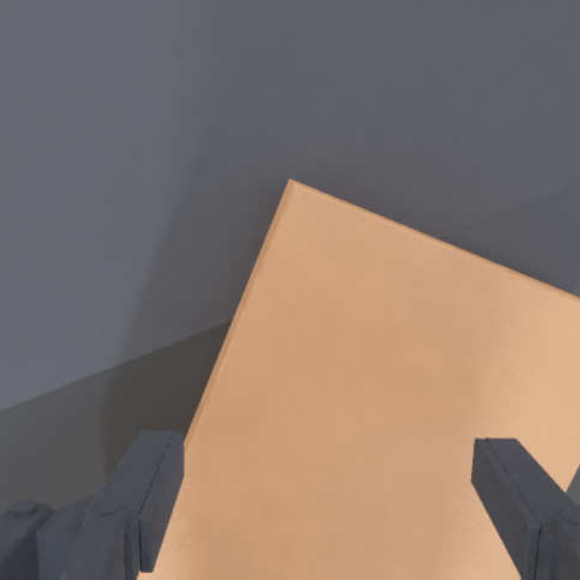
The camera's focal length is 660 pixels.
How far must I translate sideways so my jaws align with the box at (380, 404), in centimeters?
1.6 cm to the right, more or less.
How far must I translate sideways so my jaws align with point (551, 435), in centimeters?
6.4 cm to the right, more or less.
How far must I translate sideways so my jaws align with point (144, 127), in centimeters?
5.7 cm to the left, more or less.
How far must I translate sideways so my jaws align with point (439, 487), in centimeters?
3.3 cm to the right, more or less.
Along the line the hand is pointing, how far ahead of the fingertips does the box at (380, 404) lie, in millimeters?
Roughly 24 mm ahead of the tips.
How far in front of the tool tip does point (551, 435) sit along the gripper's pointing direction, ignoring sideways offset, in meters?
0.025 m ahead.
